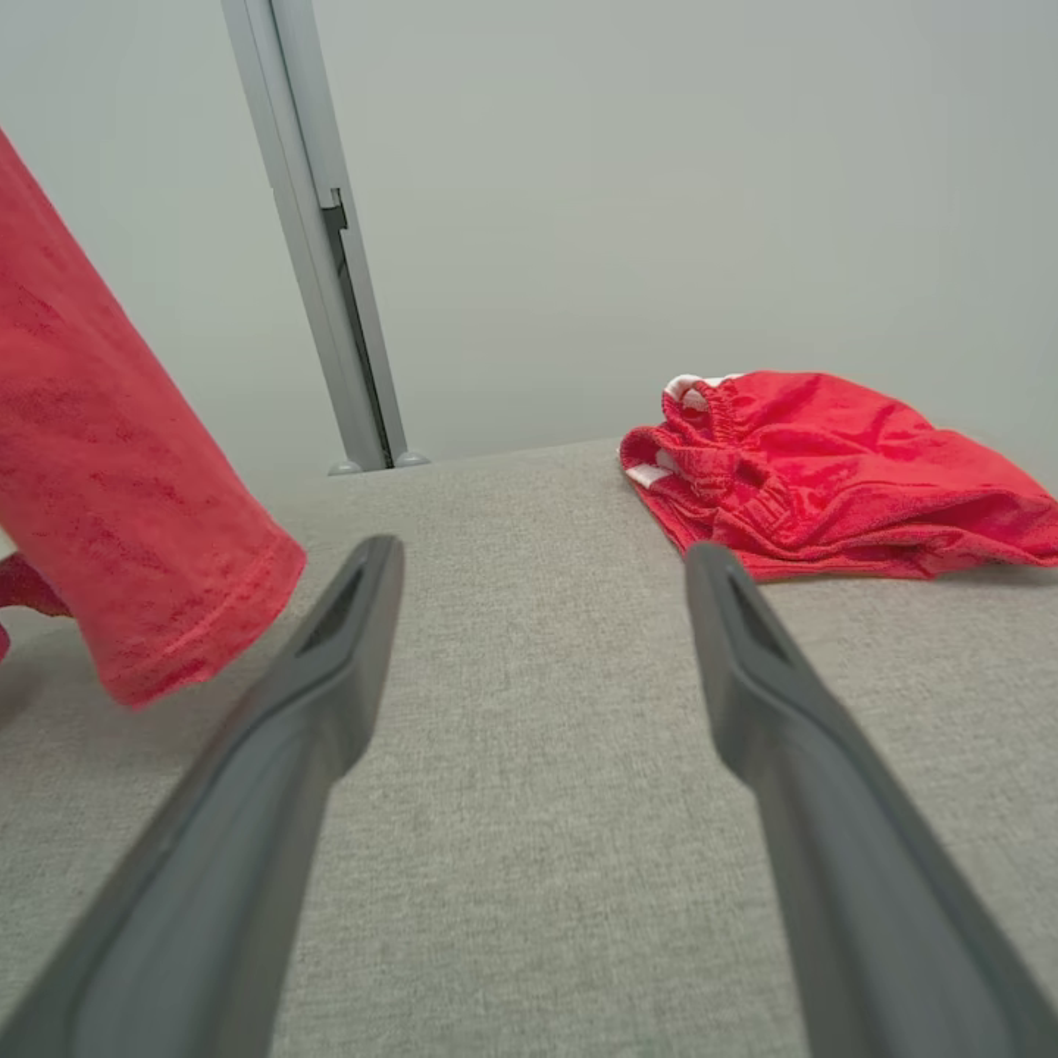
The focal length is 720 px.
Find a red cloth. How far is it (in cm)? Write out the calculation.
Pixel: (773, 494)
Edge pixels: (629, 477), (1025, 473)
Span in pixels = sqrt((1025 - 629)**2 + (477 - 473)**2) = 396 px
Real span ~ 17.1 cm
Depth = focal length * real span / span in pixels = 720 * 17.1 / 396 = 31.1 cm
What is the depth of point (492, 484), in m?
0.405
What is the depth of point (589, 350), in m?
0.688
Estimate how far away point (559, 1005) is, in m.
0.168
